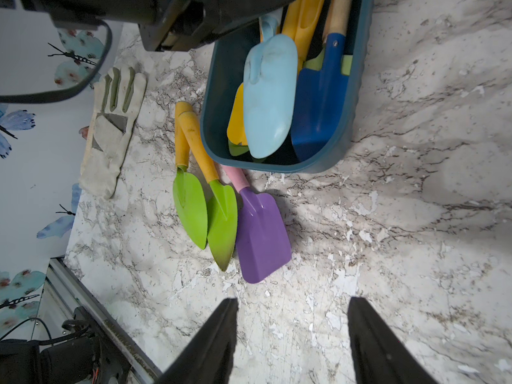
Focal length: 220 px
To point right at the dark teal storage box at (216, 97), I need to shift 8.2 centimeters to the left and 6.5 centimeters up.
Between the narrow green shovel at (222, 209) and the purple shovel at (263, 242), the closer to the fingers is the purple shovel.
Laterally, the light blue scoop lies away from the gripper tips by 1.4 centimeters to the left.
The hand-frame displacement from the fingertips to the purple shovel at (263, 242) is 2.8 centimeters to the left, 7.4 centimeters down and 13.5 centimeters forward.
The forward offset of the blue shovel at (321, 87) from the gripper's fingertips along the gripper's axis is 17.5 centimeters.
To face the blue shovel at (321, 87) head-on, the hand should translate 3.3 centimeters to the right and 7.7 centimeters up.
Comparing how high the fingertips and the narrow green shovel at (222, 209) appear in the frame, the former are lower.
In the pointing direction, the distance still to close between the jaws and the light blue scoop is 12.1 centimeters.
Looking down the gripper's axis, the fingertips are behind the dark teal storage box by 20.0 centimeters.
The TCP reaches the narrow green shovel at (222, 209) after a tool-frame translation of 8.8 centimeters to the left, 6.4 centimeters down and 18.6 centimeters forward.
